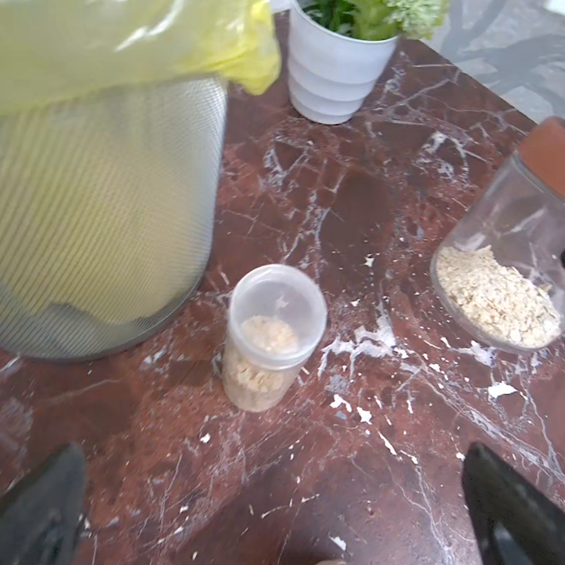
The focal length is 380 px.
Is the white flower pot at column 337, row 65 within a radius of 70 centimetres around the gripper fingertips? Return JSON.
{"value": true}

